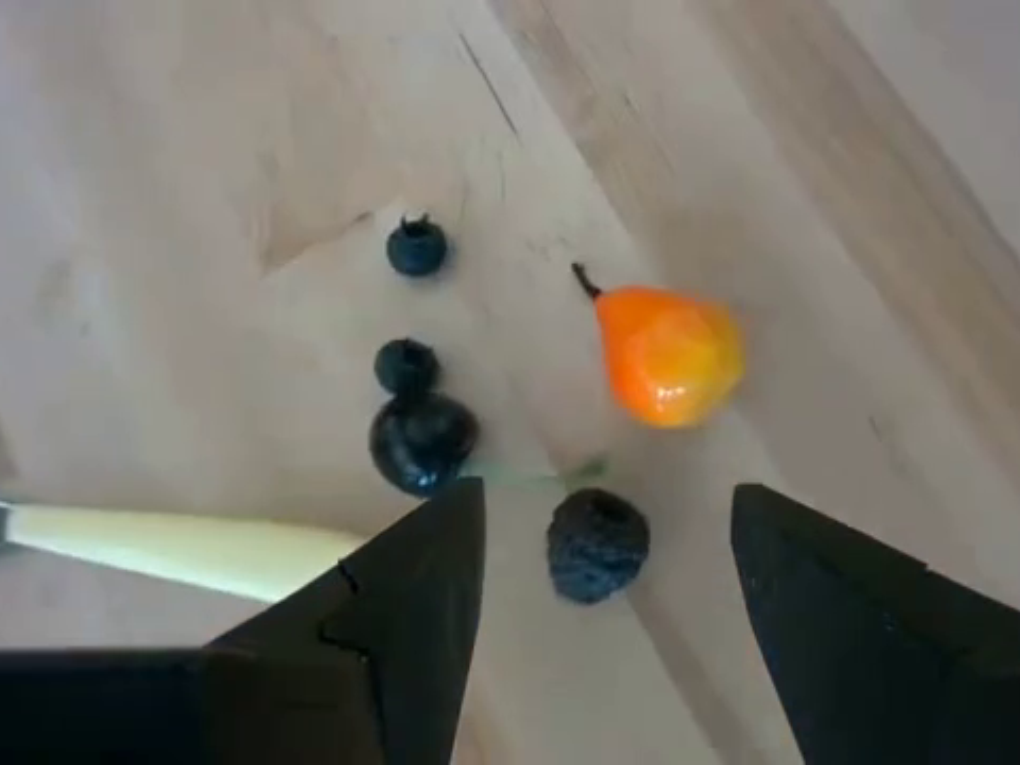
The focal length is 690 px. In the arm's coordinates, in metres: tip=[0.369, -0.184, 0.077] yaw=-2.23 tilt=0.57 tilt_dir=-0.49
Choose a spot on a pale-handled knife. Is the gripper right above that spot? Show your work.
Pale-handled knife: at (181, 549)
Going straight down, the gripper lands at: (616, 517)
Offset right in the picture ≈ -0.109 m
Offset up in the picture ≈ -0.007 m
Picture right, in the arm's axes = (cos(yaw), sin(yaw)) = (cos(-2.23), sin(-2.23)) = (-0.612, -0.790)
Picture up, in the arm's axes = (-sin(yaw), cos(yaw)) = (0.790, -0.612)
Move = offset right × picture right + offset up × picture up = -0.109 × (-0.612, -0.790) + (-0.007) × (0.790, -0.612) = (0.061, 0.090) m
New position = tip + move = (0.369, -0.184) + (0.061, 0.090) = (0.430, -0.094) m
Distance to move = √(0.061² + 0.090²) = 0.109 m
Lined up (within 0.02 m)? 0.109 ≥ 0.02, so no
